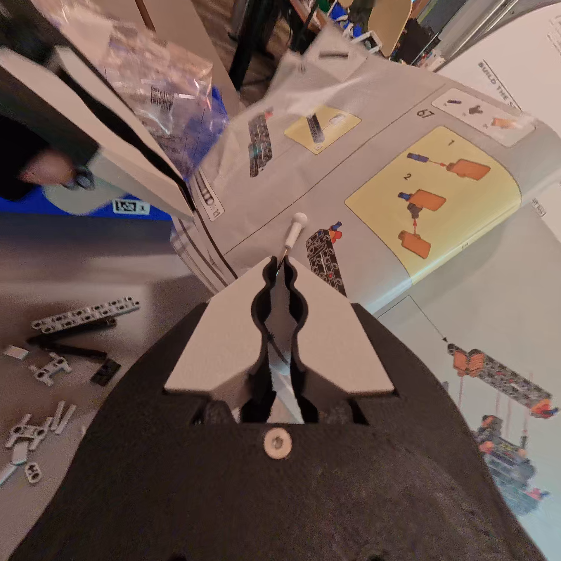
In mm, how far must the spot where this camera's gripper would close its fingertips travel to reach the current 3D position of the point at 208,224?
69

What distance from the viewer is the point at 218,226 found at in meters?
0.18

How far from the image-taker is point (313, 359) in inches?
2.83

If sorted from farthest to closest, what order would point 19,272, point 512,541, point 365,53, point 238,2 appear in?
1. point 238,2
2. point 19,272
3. point 365,53
4. point 512,541

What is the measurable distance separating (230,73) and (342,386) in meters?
1.03

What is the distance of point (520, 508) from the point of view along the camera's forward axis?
15.7cm

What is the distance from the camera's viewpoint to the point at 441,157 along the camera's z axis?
13.3 cm

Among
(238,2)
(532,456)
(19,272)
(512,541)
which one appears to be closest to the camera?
(512,541)

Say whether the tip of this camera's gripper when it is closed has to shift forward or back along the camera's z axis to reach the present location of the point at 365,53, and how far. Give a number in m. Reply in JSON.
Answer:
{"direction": "forward", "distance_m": 0.033}

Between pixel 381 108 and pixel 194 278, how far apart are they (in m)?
0.29

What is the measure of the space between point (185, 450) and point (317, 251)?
0.12m

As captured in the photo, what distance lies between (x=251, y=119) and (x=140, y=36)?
22.8 cm

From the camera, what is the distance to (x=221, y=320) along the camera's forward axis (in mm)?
85

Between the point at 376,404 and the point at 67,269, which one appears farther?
the point at 67,269

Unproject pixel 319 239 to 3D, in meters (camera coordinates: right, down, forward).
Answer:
(0.024, -0.025, 0.147)

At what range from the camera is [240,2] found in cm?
228.3

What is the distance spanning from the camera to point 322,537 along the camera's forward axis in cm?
3.8

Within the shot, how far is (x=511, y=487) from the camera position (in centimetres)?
15.7

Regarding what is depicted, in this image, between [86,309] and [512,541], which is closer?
[512,541]

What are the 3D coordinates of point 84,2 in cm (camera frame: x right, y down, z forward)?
(-22.7, -32.3, 27.3)

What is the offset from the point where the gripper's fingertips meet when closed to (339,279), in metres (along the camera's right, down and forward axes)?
(0.034, 0.014, -0.014)

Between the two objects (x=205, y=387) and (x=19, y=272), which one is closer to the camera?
(x=205, y=387)

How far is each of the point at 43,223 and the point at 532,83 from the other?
1.588 feet

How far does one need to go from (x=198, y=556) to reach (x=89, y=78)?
209 mm

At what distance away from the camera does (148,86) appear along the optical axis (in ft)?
0.93

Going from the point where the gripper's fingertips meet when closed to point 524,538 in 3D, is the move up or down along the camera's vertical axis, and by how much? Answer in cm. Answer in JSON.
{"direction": "down", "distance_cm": 6.0}

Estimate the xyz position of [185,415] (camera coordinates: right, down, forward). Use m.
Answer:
(-0.023, 0.033, 0.058)
